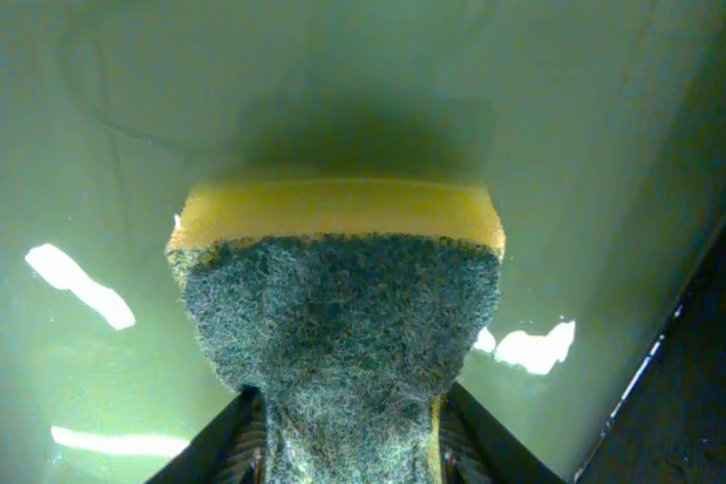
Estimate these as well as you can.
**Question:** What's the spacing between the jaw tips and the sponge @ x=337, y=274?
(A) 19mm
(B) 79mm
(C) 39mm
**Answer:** (C)

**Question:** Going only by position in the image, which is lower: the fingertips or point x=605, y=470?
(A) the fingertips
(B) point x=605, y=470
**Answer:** (B)

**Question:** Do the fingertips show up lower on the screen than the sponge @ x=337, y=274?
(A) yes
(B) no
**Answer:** (A)

